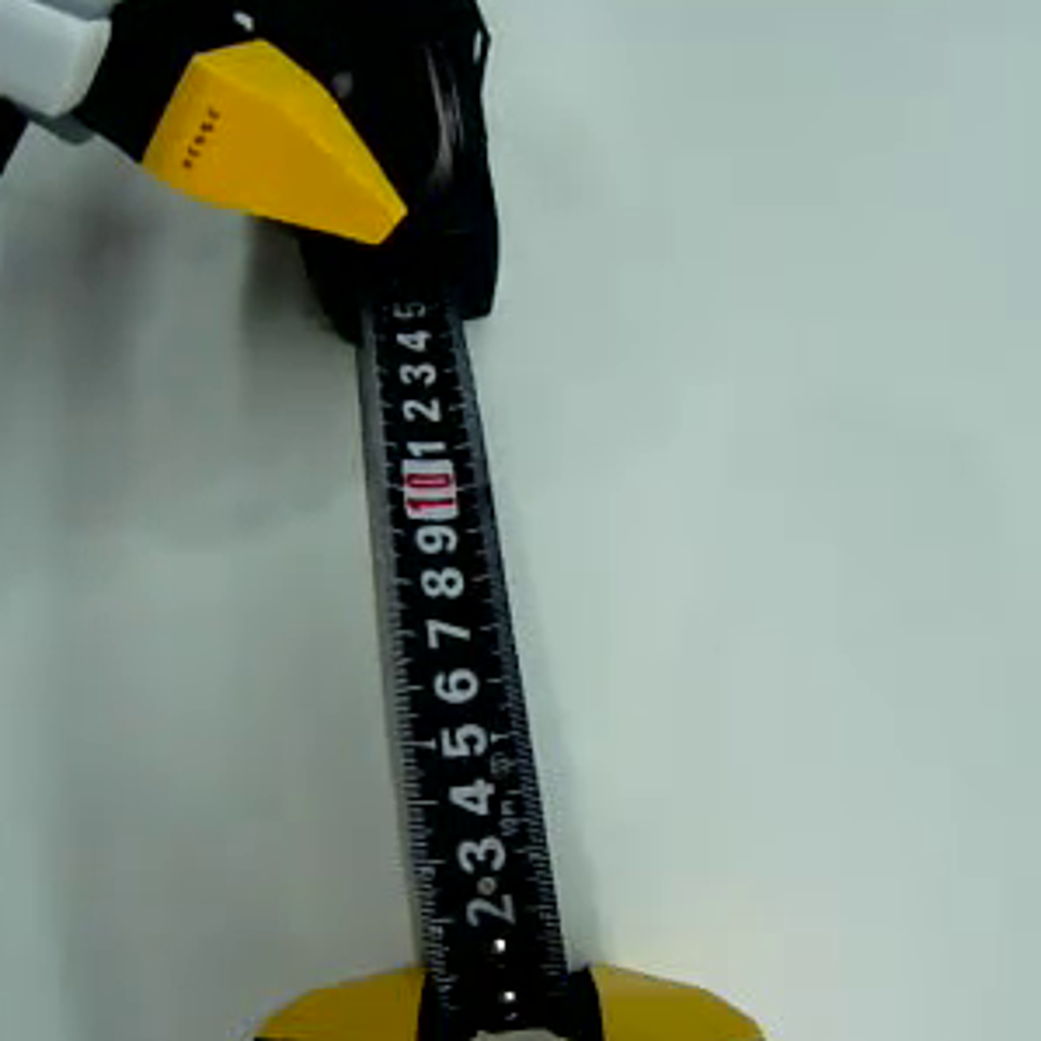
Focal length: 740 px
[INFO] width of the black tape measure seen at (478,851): 22 mm
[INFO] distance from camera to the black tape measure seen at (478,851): 118 mm
